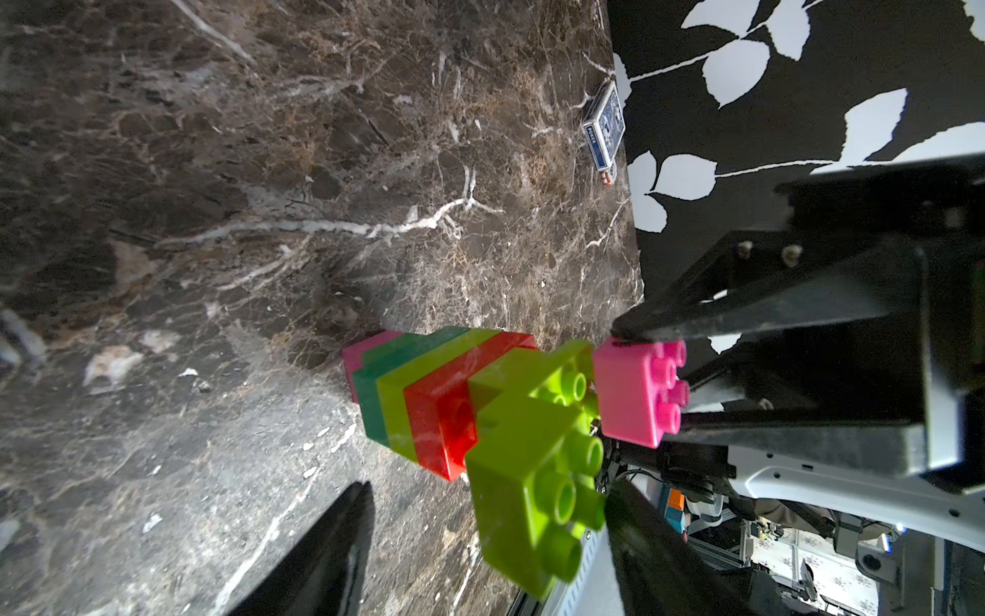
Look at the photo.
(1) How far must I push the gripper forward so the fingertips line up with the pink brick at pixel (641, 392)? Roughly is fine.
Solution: The forward distance from the fingertips along the gripper's axis to the pink brick at pixel (641, 392) is 0.03m.
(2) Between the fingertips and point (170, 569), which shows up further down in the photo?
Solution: Point (170, 569) is further down in the photo.
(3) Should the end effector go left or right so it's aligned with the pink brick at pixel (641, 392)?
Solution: For alignment with the pink brick at pixel (641, 392), the direction of travel is right.
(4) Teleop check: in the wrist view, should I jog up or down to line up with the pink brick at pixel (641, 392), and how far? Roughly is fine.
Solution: In the wrist camera image, the vertical offset of the pink brick at pixel (641, 392) from the gripper's pointing line is 0.01m up.
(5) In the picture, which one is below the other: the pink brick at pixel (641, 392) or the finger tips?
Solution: In the picture, the finger tips are below the pink brick at pixel (641, 392).
